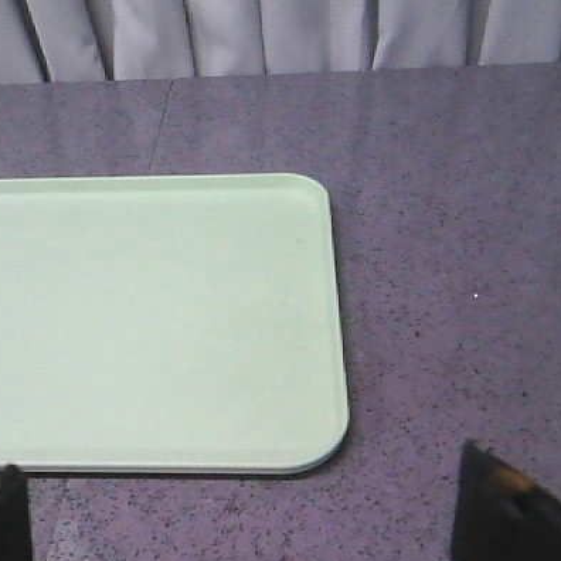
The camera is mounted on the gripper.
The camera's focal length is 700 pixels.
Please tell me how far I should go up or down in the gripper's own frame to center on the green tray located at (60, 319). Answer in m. Down 0.078 m.
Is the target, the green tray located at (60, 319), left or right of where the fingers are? Left.
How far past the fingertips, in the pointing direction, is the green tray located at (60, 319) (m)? 0.306 m.
